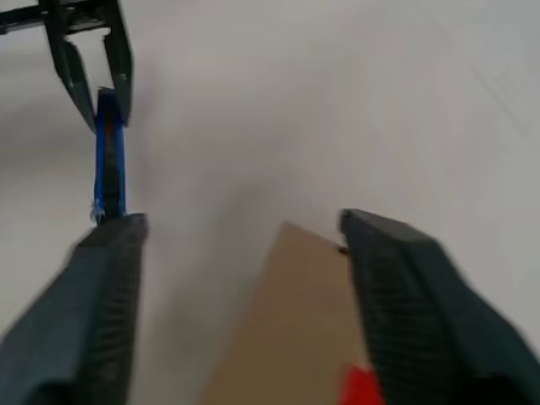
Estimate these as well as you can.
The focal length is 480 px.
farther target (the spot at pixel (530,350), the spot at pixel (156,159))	the spot at pixel (156,159)
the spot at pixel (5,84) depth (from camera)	319 mm
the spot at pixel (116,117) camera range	272 mm
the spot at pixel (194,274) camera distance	258 mm
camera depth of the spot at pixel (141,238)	92 mm
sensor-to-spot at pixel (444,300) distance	68 mm
